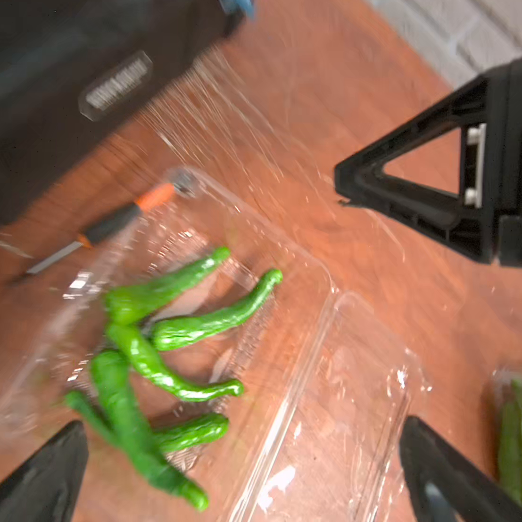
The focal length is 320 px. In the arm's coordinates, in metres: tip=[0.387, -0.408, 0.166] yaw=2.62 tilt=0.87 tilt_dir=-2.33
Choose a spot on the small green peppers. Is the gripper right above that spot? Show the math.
Small green peppers: pixel (138, 343)
Going straight down, the gripper lands at: (195, 396)
Offset right in the image ≈ -0.041 m
Offset up in the image ≈ 0.031 m
Image right, in the arm's axes = (cos(yaw), sin(yaw)) = (cos(2.62), sin(2.62)) = (-0.867, 0.498)
Image up, in the arm's axes = (-sin(yaw), cos(yaw)) = (-0.498, -0.867)
Move = offset right * image right + offset up * image up = -0.041 * (-0.867, 0.498) + 0.031 * (-0.498, -0.867) = (0.020, -0.047) m
Target = tip + move = (0.387, -0.408) + (0.020, -0.047) = (0.407, -0.455) m
Distance to move = sqrt(0.020^2 + (-0.047)^2) = 0.051 m
Lined up (within 0.02 m)? 0.051 >= 0.02, so no
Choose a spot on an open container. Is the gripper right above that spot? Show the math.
Open container: pixel (320, 275)
Going straight down, the gripper lands at: (195, 396)
Offset right in the image ≈ 0.105 m
Offset up in the image ≈ 0.089 m
Image right, in the arm's axes = (cos(yaw), sin(yaw)) = (cos(2.62), sin(2.62)) = (-0.867, 0.498)
Image up, in the arm's axes = (-sin(yaw), cos(yaw)) = (-0.498, -0.867)
Move = offset right * image right + offset up * image up = 0.105 * (-0.867, 0.498) + 0.089 * (-0.498, -0.867) = (-0.135, -0.025) m
Target = tip + move = (0.387, -0.408) + (-0.135, -0.025) = (0.252, -0.433) m
Distance to move = sqrt((-0.135)^2 + (-0.025)^2) = 0.137 m
Lined up (within 0.02 m)? 0.137 >= 0.02, so no
